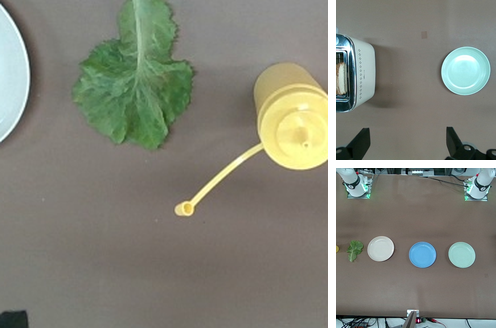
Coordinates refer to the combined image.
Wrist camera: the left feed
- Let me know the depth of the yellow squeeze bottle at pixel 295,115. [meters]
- 0.372 m
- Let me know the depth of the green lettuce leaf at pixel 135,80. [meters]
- 0.523 m
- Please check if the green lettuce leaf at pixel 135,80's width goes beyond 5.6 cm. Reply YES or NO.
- YES
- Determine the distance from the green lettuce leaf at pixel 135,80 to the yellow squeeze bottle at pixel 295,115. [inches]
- 8.3 in
